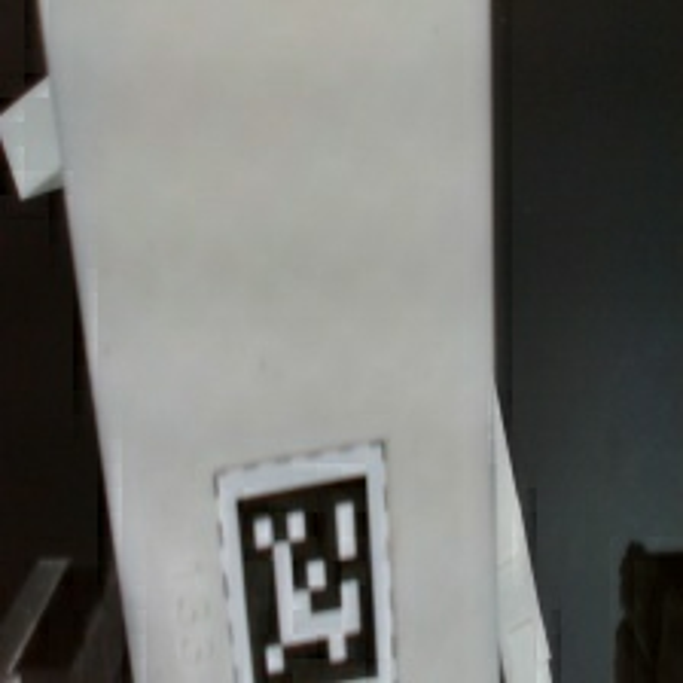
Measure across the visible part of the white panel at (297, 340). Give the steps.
Actual size ≈ 5.6 cm
Endpoints: (86, 342), (491, 339)
Apparent size = √((491 - 86)² + (342 - 339)²) = 405 px
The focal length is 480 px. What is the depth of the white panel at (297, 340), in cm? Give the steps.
Distance from the camera = focal length × actual size / apparent size = 480 × 5.6 / 405 = 6.6 cm
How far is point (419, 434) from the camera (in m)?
0.068
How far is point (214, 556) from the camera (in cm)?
7.2
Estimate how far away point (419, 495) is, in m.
0.070
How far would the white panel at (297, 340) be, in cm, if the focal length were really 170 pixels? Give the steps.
Distance from the camera = focal length × actual size / apparent size = 170 × 5.6 / 405 = 2.4 cm
